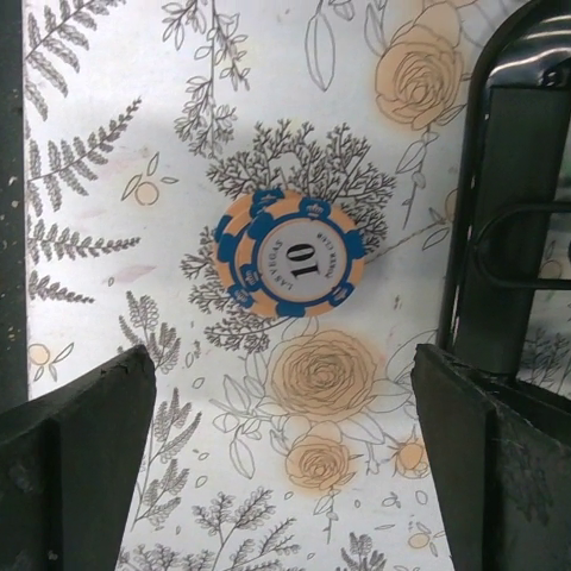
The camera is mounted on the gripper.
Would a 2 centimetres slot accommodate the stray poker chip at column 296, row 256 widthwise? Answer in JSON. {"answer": false}
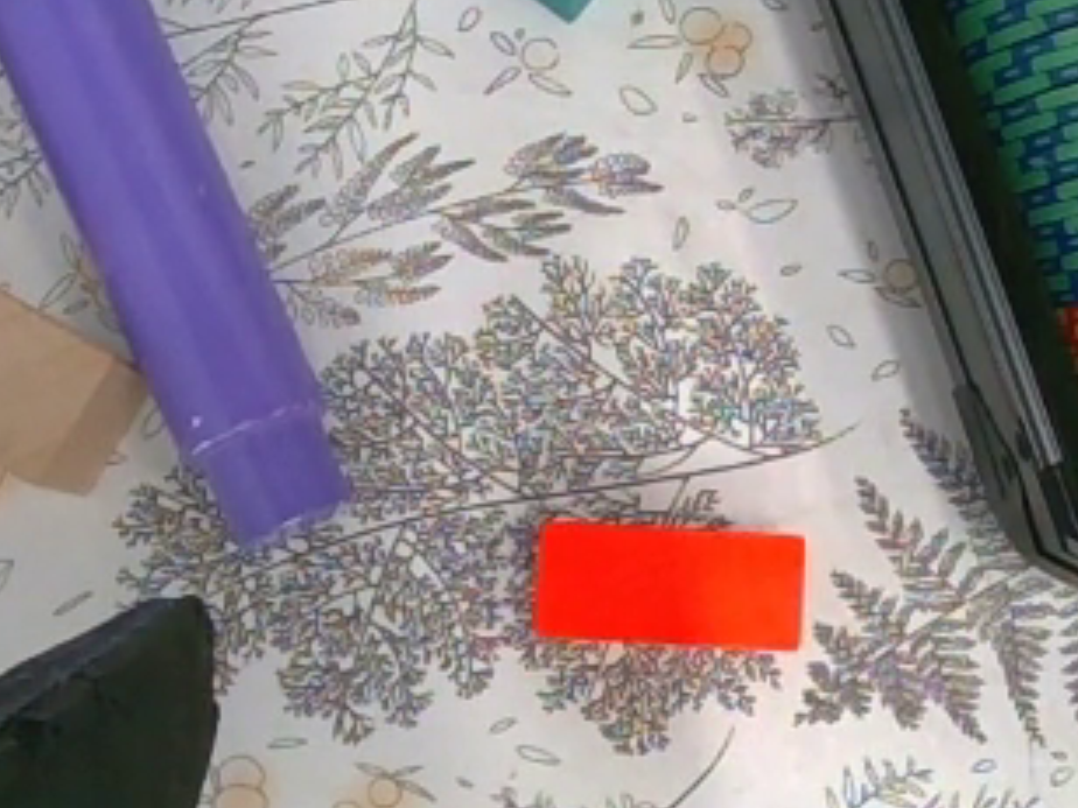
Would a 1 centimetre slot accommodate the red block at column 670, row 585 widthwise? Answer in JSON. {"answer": false}
